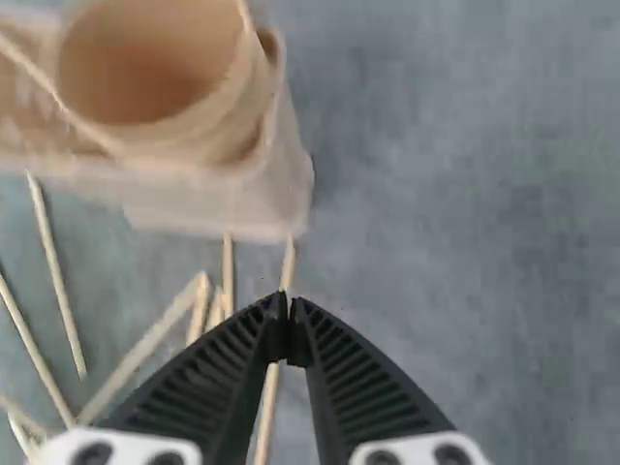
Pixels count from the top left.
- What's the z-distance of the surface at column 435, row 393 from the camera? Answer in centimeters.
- About 30.0 centimeters.
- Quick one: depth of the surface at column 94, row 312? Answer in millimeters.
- About 332 millimeters.
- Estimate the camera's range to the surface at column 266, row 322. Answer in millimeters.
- About 113 millimeters.
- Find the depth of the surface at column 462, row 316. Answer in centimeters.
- About 30.5 centimeters.
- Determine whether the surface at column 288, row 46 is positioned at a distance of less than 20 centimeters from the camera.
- No.
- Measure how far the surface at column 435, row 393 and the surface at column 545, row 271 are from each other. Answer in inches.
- About 4.5 inches.
